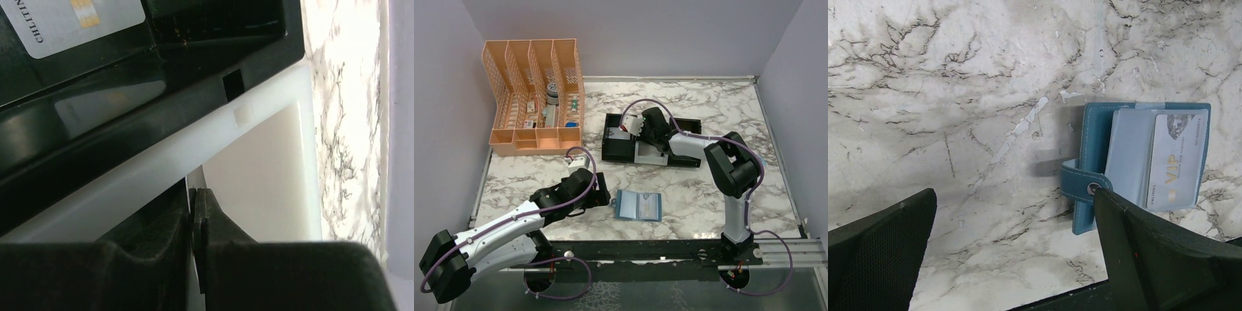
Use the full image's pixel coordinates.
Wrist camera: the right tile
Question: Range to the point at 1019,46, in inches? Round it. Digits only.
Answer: 8

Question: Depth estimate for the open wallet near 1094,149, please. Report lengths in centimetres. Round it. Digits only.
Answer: 22

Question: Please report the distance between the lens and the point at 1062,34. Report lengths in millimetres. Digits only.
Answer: 206

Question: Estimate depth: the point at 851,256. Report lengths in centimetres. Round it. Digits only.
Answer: 7

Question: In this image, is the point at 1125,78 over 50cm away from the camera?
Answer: No.

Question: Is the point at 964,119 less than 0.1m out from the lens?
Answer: No.

